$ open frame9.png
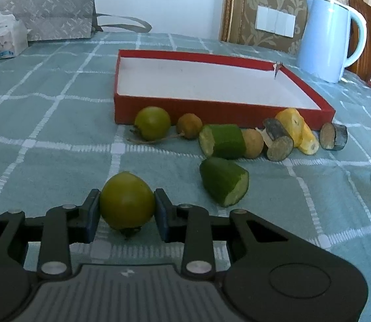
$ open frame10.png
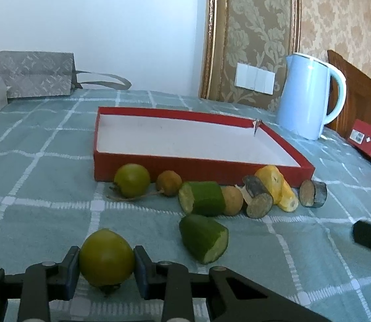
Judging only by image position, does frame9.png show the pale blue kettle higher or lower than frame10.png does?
higher
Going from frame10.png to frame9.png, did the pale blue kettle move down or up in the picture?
up
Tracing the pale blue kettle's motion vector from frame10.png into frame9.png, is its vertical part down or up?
up
